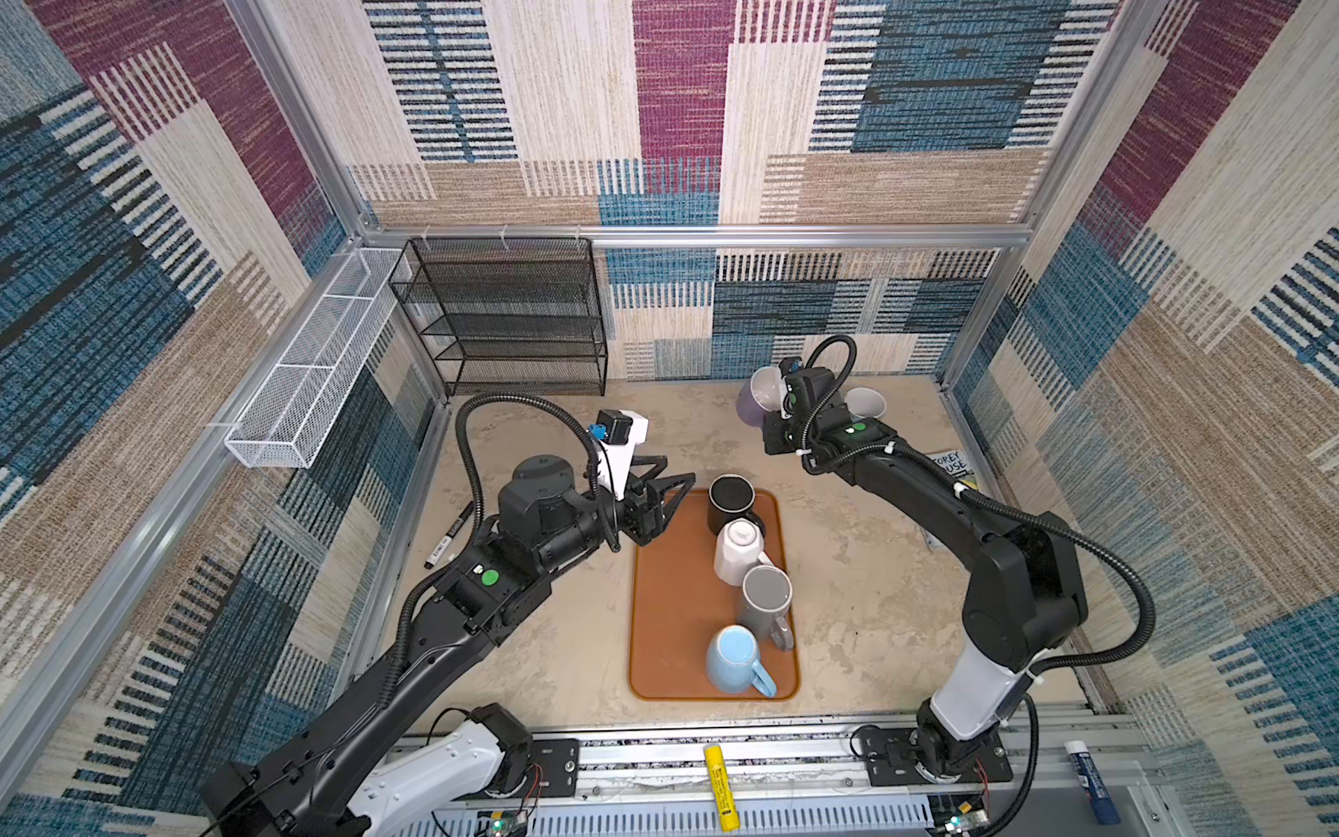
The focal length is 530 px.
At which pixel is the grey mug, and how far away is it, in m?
(767, 591), 0.793 m
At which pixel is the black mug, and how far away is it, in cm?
(731, 495), 92.2 cm
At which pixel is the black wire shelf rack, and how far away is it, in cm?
(476, 304), 110.6 cm
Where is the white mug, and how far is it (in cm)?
(740, 542), 84.8 cm
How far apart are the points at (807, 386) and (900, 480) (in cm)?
17.8
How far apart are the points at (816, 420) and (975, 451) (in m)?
0.672
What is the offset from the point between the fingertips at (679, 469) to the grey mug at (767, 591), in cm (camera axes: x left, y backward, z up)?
-13.3, -13.9, -19.1
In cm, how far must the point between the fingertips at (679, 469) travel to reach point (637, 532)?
10.9
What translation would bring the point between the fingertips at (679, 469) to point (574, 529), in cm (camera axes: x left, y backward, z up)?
11.0, 10.6, -5.4
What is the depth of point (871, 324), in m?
1.168
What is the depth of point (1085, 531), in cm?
86.5
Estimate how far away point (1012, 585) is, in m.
0.466
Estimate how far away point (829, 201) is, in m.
0.945
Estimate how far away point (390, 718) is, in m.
0.425
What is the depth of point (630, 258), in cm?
102.6
